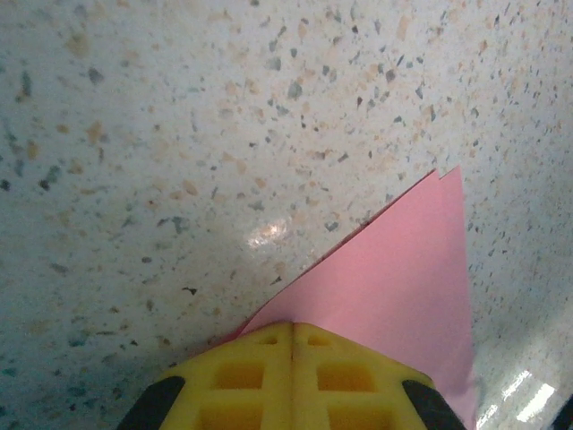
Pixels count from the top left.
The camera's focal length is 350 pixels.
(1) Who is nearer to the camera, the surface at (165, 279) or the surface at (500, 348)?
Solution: The surface at (165, 279).
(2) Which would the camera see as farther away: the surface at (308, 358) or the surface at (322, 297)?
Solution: The surface at (322, 297).
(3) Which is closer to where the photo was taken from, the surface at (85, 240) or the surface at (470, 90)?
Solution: The surface at (85, 240).
